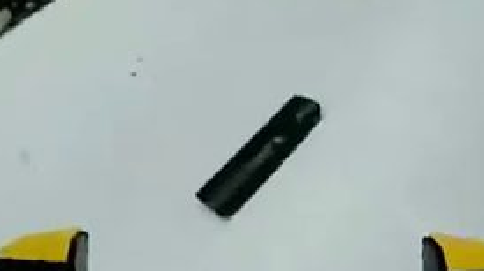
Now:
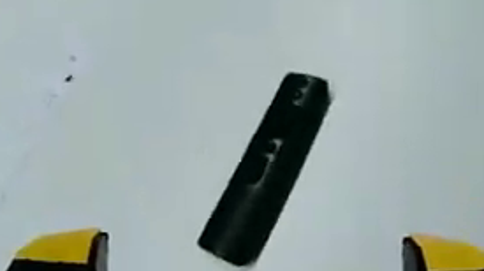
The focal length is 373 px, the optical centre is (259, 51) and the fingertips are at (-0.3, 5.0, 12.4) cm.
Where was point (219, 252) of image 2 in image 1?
[211, 204]
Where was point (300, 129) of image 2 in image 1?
[290, 134]
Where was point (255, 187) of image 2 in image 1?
[249, 165]
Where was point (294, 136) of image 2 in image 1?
[286, 137]
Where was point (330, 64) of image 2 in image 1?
[333, 91]
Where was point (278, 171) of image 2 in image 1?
[268, 158]
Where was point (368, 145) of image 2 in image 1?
[339, 155]
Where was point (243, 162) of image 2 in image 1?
[245, 147]
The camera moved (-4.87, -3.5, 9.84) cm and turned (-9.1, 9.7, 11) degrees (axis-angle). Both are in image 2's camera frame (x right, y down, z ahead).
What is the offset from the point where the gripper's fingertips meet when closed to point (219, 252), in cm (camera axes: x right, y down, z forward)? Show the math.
In image 1: (211, 204)
Lens distortion: too large to triangulate
Depth: about 21.5 cm
Right of the camera: about -2.6 cm
Down from the camera: about 13.0 cm
From the fingertips = (right, down, depth) - fingertips = (-2.6, 13.0, 21.5) - (-0.3, 5.0, 12.4) = (-2.3, 8.0, 9.1) cm
Between the fingers? no
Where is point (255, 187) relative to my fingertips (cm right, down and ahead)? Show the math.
In image 1: (249, 165)
Lens distortion: small
Without the rotation = (249, 165) rotated by (9.1, -9.7, -11) degrees = (203, 110)
Parallax in y = 110 - 187 = -77 px
Pixels from centre = 110 - 51 = 59 px
Depth = (focal length * move down - pixels from centre * move ahead) / parallax = (373 * (-3.5) - 59 * 9.84) / (-77) = (-1305.5 - 580.56) / (-77) = -1886.06 / (-77) = 24.5 cm
Right of the camera: about -0.3 cm
Down from the camera: about 9.4 cm
From the fingertips = (right, down, depth) - fingertips = (-0.3, 9.4, 24.5) - (-0.3, 5.0, 12.4) = (0.0, 4.4, 12.1) cm
Between the fingers? no
